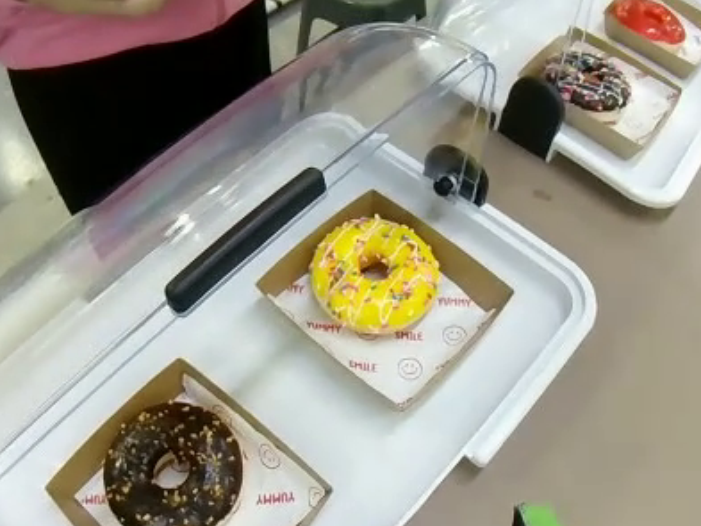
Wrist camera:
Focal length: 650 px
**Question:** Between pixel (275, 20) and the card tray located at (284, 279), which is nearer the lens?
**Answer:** card tray located at (284, 279)

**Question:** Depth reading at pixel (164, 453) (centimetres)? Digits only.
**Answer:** 39.4

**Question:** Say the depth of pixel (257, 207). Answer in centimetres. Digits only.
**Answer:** 28.8

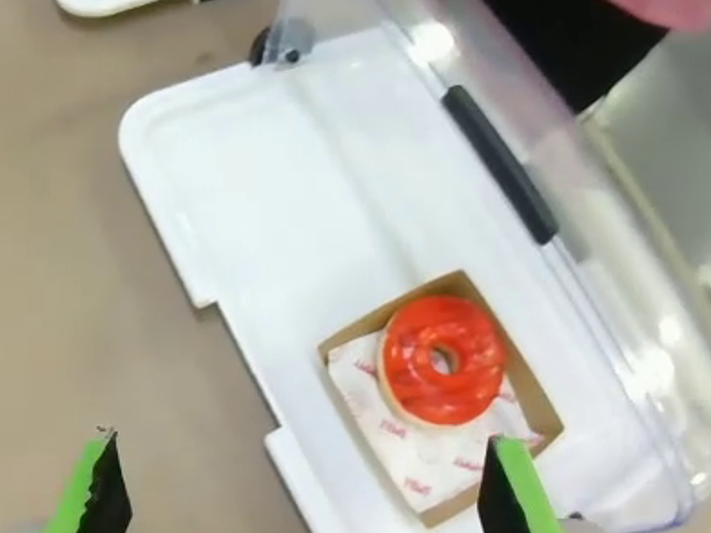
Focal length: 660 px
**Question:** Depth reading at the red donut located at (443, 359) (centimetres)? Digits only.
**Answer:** 46.8

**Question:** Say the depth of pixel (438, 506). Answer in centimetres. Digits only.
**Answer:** 42.5

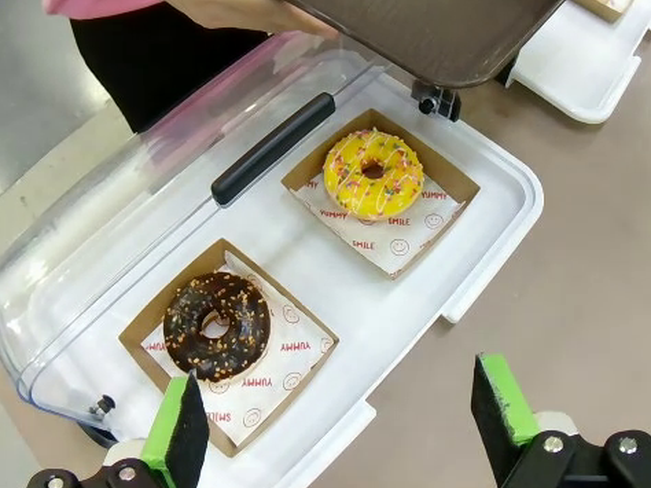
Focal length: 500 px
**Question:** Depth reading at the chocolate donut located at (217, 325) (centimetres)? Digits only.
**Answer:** 41.3

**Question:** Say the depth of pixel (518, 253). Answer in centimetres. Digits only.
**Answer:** 46.1

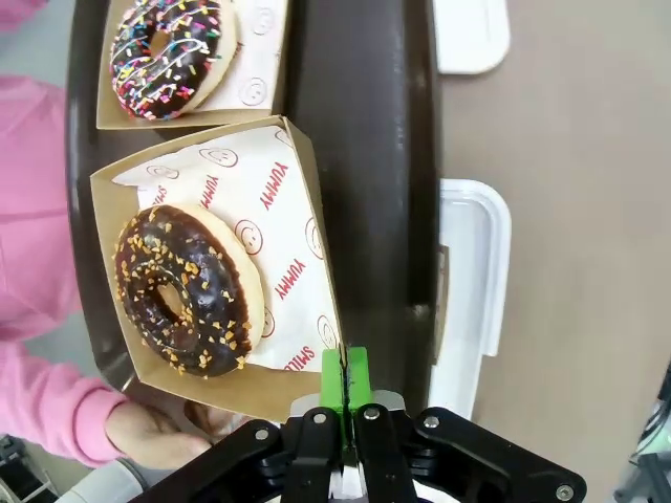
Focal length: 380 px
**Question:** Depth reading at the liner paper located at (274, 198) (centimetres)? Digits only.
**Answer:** 17.0

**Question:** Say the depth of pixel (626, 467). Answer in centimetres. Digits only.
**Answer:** 36.1

